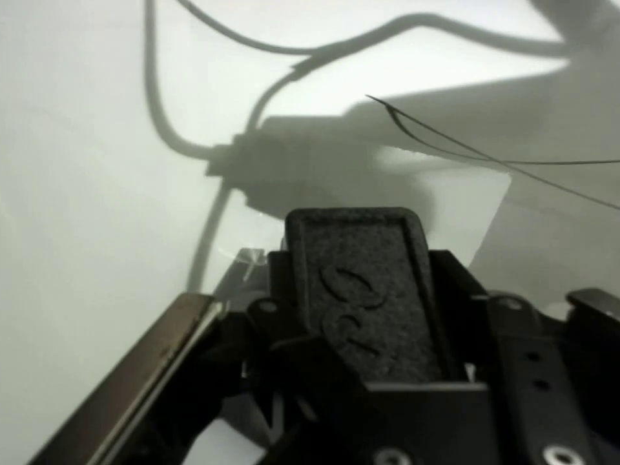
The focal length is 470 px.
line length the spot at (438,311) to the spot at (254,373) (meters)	0.065
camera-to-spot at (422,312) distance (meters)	0.156
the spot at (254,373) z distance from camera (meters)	0.120
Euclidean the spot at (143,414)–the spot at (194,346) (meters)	0.024
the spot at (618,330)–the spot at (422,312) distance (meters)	0.054
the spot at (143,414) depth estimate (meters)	0.084
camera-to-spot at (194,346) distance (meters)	0.106
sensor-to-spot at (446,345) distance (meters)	0.145
